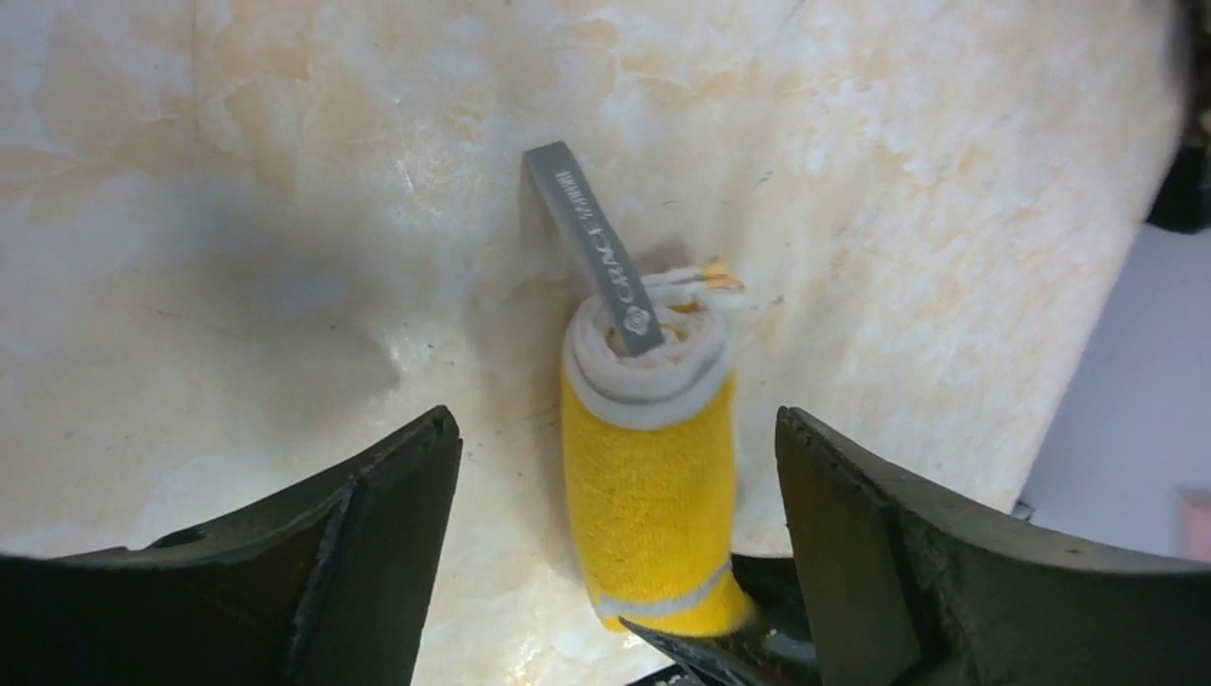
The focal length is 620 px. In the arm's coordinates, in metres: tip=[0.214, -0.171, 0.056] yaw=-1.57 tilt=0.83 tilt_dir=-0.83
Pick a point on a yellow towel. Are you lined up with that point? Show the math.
Yellow towel: at (649, 465)
Where the gripper would land if lowered straight down: (583, 404)
Error right in the picture ≈ 0.011 m
Error up in the picture ≈ -0.016 m
Picture right, in the arm's axes = (cos(yaw), sin(yaw)) = (cos(-1.57), sin(-1.57)) = (0.001, -1.000)
Picture up, in the arm's axes = (-sin(yaw), cos(yaw)) = (1.000, 0.001)
Move = error right × picture right + error up × picture up = 0.011 × (0.001, -1.000) + (-0.016) × (1.000, 0.001) = (-0.016, -0.011) m
New position = tip + move = (0.214, -0.171) + (-0.016, -0.011) = (0.198, -0.182) m
Length of the move = √((-0.016)² + (-0.011)²) = 0.019 m
Lined up (within 0.02 m)? 0.019 < 0.02, so yes
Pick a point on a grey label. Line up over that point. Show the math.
Grey label: at (577, 215)
Where the gripper would land if lowered straight down: (583, 404)
Error right in the picture ≈ 0.008 m
Error up in the picture ≈ 0.046 m
Picture right, in the arm's axes = (cos(yaw), sin(yaw)) = (cos(-1.57), sin(-1.57)) = (0.001, -1.000)
Picture up, in the arm's axes = (-sin(yaw), cos(yaw)) = (1.000, 0.001)
Move = error right × picture right + error up × picture up = 0.008 × (0.001, -1.000) + 0.046 × (1.000, 0.001) = (0.046, -0.008) m
New position = tip + move = (0.214, -0.171) + (0.046, -0.008) = (0.260, -0.179) m
Length of the move = √(0.046² + (-0.008)²) = 0.047 m
Already lined up (within 0.02 m)? 0.047 ≥ 0.02, so no
